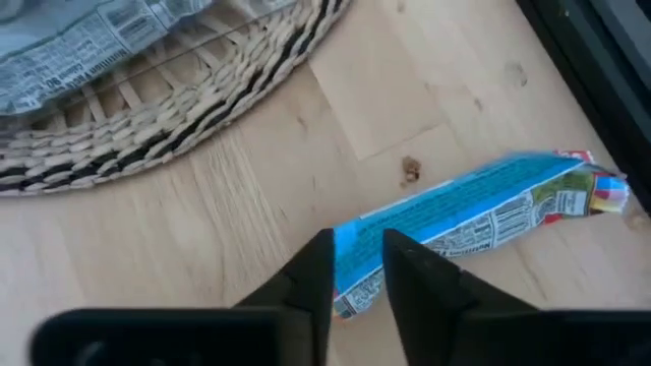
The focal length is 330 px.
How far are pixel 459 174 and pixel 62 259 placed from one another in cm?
18.1

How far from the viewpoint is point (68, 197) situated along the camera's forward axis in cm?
14.9

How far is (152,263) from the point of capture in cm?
14.4

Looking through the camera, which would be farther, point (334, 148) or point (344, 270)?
point (334, 148)

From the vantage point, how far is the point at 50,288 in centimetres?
14.3

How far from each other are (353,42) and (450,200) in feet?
0.289

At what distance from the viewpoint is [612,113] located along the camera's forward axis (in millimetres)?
147

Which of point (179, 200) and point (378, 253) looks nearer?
point (378, 253)

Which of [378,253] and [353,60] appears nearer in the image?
[378,253]

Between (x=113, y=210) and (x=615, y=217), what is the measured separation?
0.226 m

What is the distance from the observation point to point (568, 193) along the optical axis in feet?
0.415

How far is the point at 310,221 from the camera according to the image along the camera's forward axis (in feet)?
0.481

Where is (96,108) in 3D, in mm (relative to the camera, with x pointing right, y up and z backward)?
(-110, 36, -156)

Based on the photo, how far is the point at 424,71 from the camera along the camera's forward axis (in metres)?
0.156

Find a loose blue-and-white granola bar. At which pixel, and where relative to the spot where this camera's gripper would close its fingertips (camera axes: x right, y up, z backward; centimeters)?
(478, 220), offset (4.6, 0.5, -1.3)

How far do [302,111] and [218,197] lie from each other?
0.181 ft

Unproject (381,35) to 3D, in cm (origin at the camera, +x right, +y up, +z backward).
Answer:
(2.6, 7.2, -15.8)

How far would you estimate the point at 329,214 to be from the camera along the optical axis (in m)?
0.147
